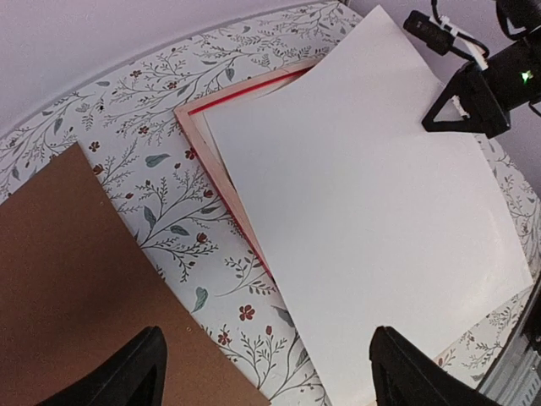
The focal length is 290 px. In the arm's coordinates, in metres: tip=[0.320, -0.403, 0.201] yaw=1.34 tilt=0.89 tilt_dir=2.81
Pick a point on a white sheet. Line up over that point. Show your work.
White sheet: at (382, 223)
Spot straight below the gripper: (246, 332)
Offset right in the picture ≈ 0.141 m
Offset up in the picture ≈ 0.107 m
Picture right, in the arm's axes = (cos(yaw), sin(yaw)) = (cos(1.34), sin(1.34)) = (0.229, 0.973)
Picture up, in the arm's axes = (-sin(yaw), cos(yaw)) = (-0.973, 0.229)
Move = offset right × picture right + offset up × picture up = 0.141 × (0.229, 0.973) + 0.107 × (-0.973, 0.229) = (-0.072, 0.162) m
Target = tip + move = (0.320, -0.403) + (-0.072, 0.162) = (0.248, -0.241) m
Length of the move = √((-0.072)² + 0.162²) = 0.177 m
Already lined up (within 0.02 m)? 0.177 ≥ 0.02, so no
